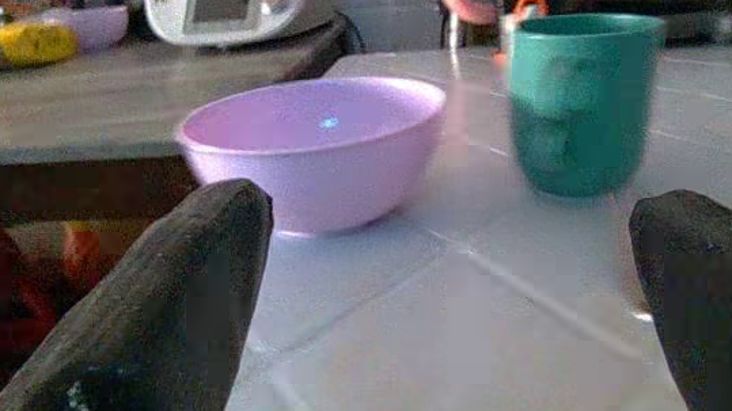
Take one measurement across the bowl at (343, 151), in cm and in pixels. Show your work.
Real size ≈ 12.7 cm
Edges: (197, 176), (439, 136)
Apparent size = √((439 - 197)² + (176 - 136)²) = 245 px
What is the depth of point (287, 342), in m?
0.214
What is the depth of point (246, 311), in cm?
8.9
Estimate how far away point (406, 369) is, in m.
0.198
